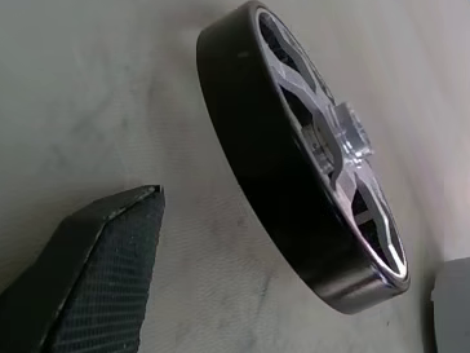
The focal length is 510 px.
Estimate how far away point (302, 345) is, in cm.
15.1
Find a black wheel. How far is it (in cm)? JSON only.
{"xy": [297, 148], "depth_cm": 9.9}
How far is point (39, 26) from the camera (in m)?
0.099
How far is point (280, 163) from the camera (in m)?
0.099
